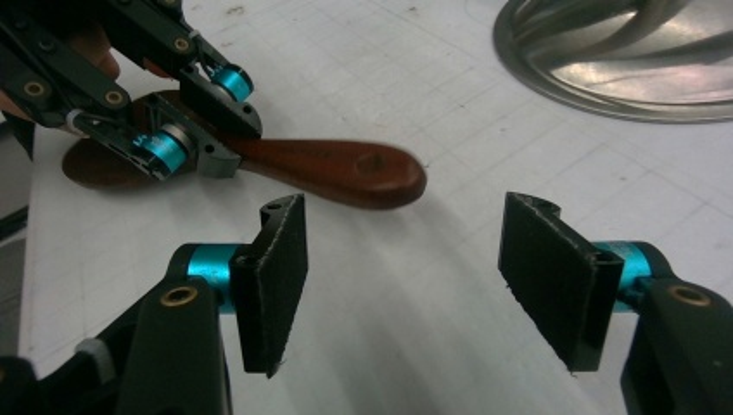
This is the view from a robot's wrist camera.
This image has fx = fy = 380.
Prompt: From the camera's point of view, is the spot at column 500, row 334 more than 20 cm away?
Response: No.

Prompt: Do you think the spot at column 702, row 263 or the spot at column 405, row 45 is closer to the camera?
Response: The spot at column 702, row 263.

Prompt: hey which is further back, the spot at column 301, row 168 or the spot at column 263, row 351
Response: The spot at column 301, row 168.

